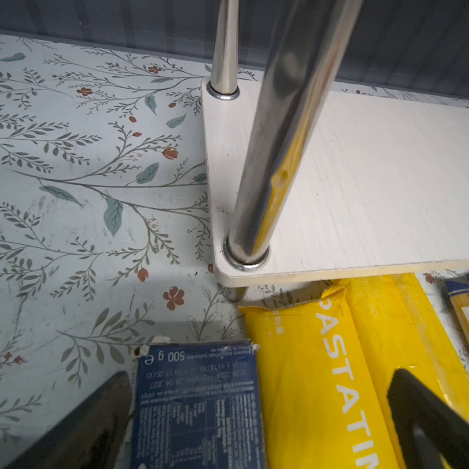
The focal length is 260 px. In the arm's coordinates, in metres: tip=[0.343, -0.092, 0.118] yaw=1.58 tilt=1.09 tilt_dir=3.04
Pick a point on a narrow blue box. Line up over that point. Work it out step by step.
Narrow blue box: pixel (198, 417)
Where the gripper would land: (235, 400)
Offset right in the image ~ -0.020 m
Offset up in the image ~ -0.008 m
Image right, in the arm's axes = (cos(yaw), sin(yaw)) = (cos(1.58), sin(1.58)) = (-0.009, 1.000)
Image up, in the arm's axes = (-sin(yaw), cos(yaw)) = (-1.000, -0.009)
Move = offset right * image right + offset up * image up = -0.020 * (-0.009, 1.000) + (-0.008) * (-1.000, -0.009) = (0.008, -0.020) m
New position = tip + move = (0.343, -0.092) + (0.008, -0.020) = (0.351, -0.112) m
Length of the move = sqrt(0.008**2 + (-0.020)**2) = 0.022 m
Already lined up (within 0.02 m)? 0.022 >= 0.02, so no
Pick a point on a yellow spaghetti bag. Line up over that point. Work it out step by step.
Yellow spaghetti bag: pixel (323, 424)
Where the gripper would land: (235, 400)
Offset right in the image ~ 0.056 m
Offset up in the image ~ -0.011 m
Image right, in the arm's axes = (cos(yaw), sin(yaw)) = (cos(1.58), sin(1.58)) = (-0.009, 1.000)
Image up, in the arm's axes = (-sin(yaw), cos(yaw)) = (-1.000, -0.009)
Move = offset right * image right + offset up * image up = 0.056 * (-0.009, 1.000) + (-0.011) * (-1.000, -0.009) = (0.010, 0.056) m
New position = tip + move = (0.343, -0.092) + (0.010, 0.056) = (0.353, -0.036) m
Length of the move = sqrt(0.010**2 + 0.056**2) = 0.057 m
Already lined up (within 0.02 m)? 0.057 >= 0.02, so no
